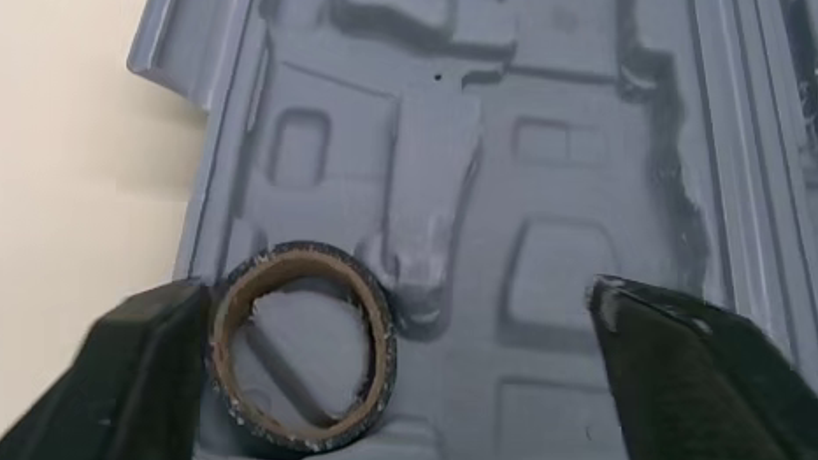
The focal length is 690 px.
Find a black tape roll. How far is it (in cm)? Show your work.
Pixel: (272, 269)
Edge pixels: (301, 243), (301, 452)
Size in pixels = 452 - 243 = 209 px
Physical size ~ 4.4 cm
Distance = focal length * physical size / size in pixels = 690 * 4.4 / 209 = 14.5 cm
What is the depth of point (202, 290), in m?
0.101
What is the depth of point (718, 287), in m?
0.146
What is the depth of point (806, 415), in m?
0.063
